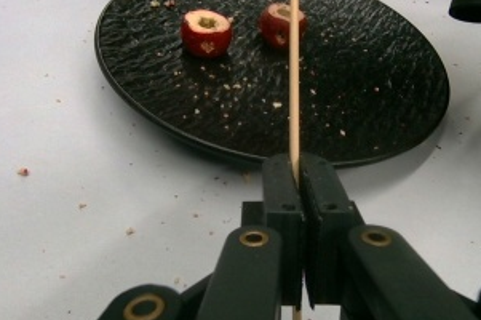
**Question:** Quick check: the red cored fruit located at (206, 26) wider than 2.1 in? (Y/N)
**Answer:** N

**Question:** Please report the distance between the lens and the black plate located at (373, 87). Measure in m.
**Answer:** Somewhere near 0.209 m.

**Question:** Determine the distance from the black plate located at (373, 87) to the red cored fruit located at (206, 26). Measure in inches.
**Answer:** Somewhere around 4.2 in.

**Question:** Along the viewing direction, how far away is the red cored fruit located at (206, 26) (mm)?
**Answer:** Somewhere near 207 mm.

